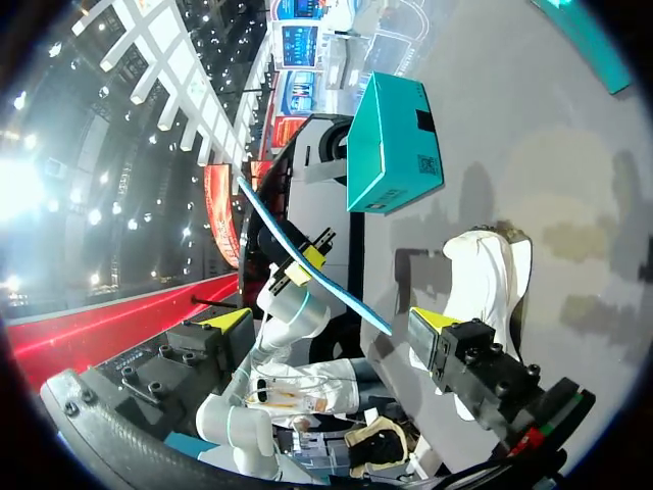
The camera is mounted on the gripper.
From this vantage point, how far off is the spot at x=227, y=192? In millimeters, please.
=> Around 6196 millimeters.
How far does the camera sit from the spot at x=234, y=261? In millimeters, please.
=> About 6347 millimeters from the camera.
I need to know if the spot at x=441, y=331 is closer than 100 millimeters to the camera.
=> yes
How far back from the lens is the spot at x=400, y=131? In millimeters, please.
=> About 403 millimeters from the camera.
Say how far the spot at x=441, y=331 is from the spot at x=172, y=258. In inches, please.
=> My estimate is 272.4 inches.
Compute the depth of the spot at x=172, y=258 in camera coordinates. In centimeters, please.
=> Its depth is about 510.9 centimeters.
